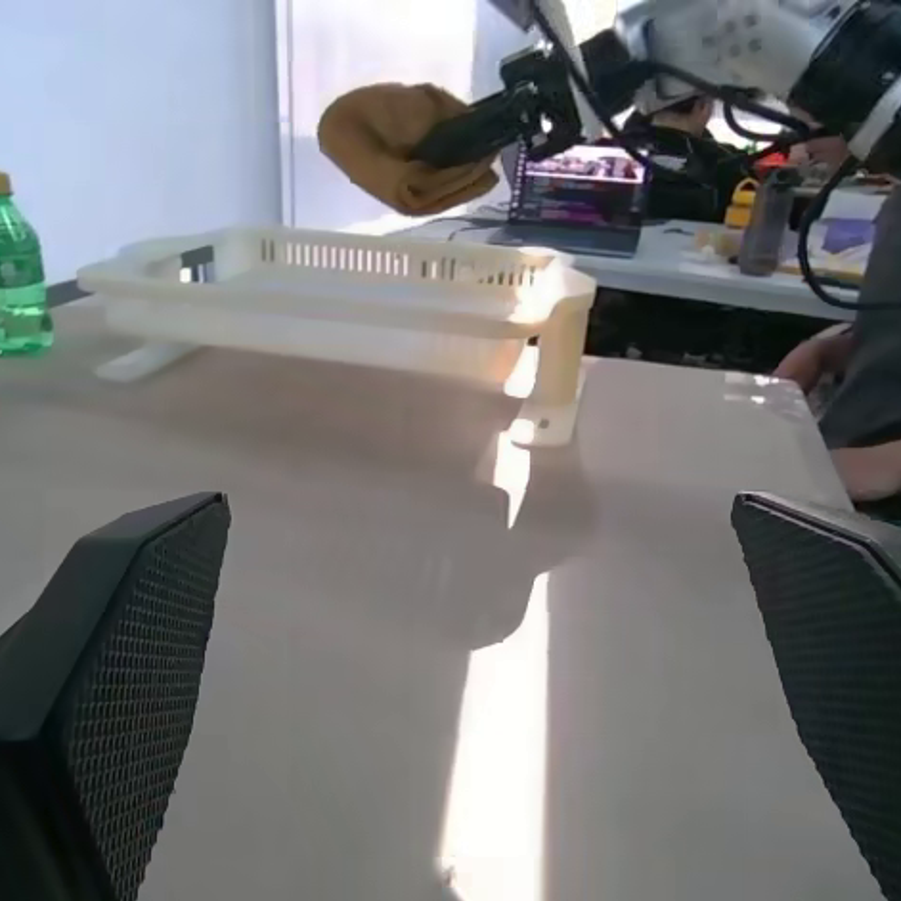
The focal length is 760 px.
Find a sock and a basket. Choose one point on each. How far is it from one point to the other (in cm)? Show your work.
Sock: at (408, 144), depth ≈ 46.9 cm
Basket: at (356, 266), depth ≈ 72.5 cm
Offset in the image plane ≈ 5.3 cm
Depth offset = 72.5 - 46.9 = 25.6 cm
Distance = sqrt(offset in the image plane^2 + depth offset^2) = sqrt(5.3^2 + 25.6^2) = 26.1 cm
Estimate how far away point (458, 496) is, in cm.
45.9
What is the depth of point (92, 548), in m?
0.077
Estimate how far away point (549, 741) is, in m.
0.284
